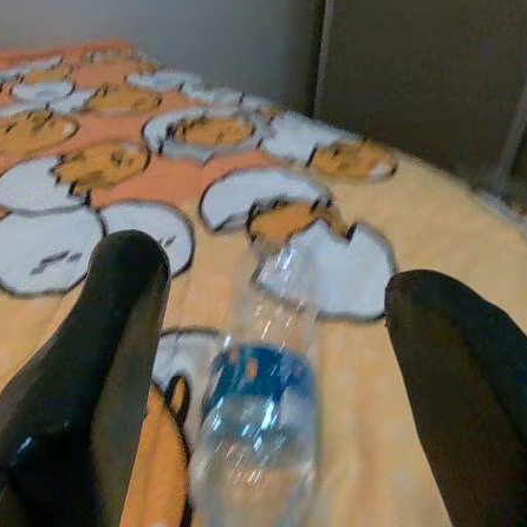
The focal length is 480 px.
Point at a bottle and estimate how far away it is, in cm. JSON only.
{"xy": [254, 455], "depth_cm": 23.2}
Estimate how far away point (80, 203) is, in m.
0.49
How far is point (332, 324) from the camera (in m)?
0.34
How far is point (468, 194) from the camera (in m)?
0.52
